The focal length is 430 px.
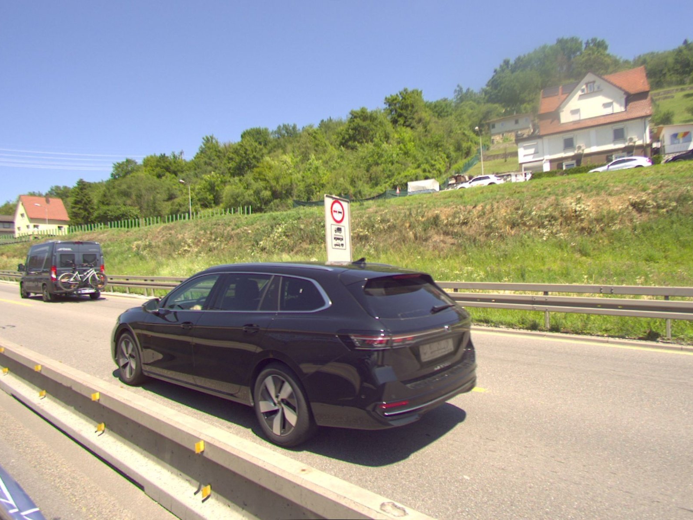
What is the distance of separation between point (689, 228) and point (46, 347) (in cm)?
2596

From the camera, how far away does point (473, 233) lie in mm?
28155

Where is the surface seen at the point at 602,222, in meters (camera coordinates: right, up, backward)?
(14.39, 2.08, -24.59)

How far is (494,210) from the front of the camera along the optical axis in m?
29.0

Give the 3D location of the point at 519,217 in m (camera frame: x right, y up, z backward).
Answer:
(10.76, 2.55, -27.22)

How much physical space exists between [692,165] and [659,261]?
11.6 metres

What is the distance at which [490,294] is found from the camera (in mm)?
2685

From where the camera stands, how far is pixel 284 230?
35931mm

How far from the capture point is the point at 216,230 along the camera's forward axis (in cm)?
4314

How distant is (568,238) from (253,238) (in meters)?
23.9

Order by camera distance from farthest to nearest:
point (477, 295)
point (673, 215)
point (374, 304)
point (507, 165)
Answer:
1. point (507, 165)
2. point (673, 215)
3. point (374, 304)
4. point (477, 295)

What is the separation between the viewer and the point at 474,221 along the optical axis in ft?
95.0

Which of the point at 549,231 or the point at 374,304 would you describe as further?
the point at 549,231

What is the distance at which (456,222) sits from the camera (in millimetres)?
29182

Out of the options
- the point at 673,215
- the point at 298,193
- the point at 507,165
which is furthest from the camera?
the point at 507,165

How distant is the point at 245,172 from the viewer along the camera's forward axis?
244 ft

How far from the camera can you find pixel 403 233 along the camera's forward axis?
100ft

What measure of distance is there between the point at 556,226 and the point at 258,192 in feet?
143

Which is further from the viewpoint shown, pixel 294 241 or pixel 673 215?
pixel 294 241

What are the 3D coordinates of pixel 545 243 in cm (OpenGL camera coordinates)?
(1102, 90, -2424)

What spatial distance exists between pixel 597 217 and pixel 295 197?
44.9m

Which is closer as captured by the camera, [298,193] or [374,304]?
[374,304]

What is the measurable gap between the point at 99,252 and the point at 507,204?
2461 centimetres
